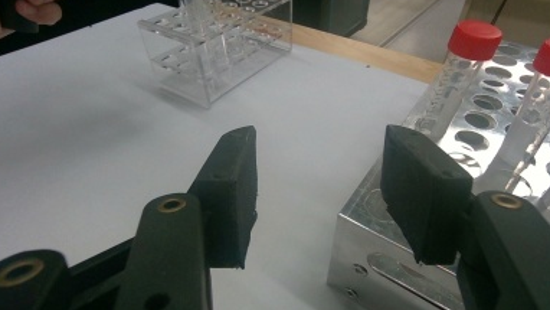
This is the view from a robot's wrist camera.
Grasp planning: width of the red cap at <474, 41>?
A. 5 mm
B. 10 mm
C. 20 mm
=> C
So how far away from us is the red cap at <474, 41> in this picture?
A. 607 mm
B. 67 mm
C. 291 mm
D. 140 mm
=> D
